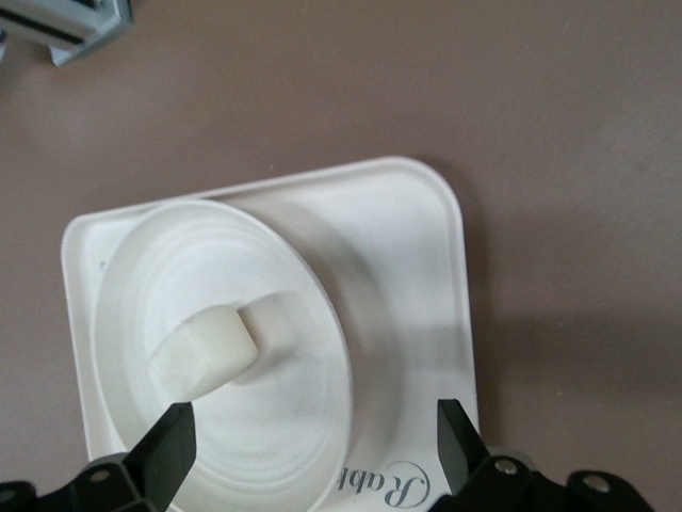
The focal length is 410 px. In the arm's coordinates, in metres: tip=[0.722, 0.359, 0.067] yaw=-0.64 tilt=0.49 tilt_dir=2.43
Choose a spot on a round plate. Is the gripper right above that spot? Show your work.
Round plate: at (273, 429)
Spot straight below the gripper: (371, 365)
Offset right in the image ~ -0.063 m
Offset up in the image ~ -0.048 m
Image right, in the arm's axes = (cos(yaw), sin(yaw)) = (cos(-0.64), sin(-0.64)) = (0.802, -0.597)
Image up, in the arm's axes = (-sin(yaw), cos(yaw)) = (0.597, 0.802)
Move = offset right * image right + offset up * image up = -0.063 * (0.802, -0.597) + (-0.048) * (0.597, 0.802) = (-0.079, -0.001) m
New position = tip + move = (0.722, 0.359) + (-0.079, -0.001) = (0.643, 0.358) m
Length of the move = sqrt((-0.079)**2 + (-0.001)**2) = 0.079 m
Lined up (within 0.02 m)? 0.079 >= 0.02, so no
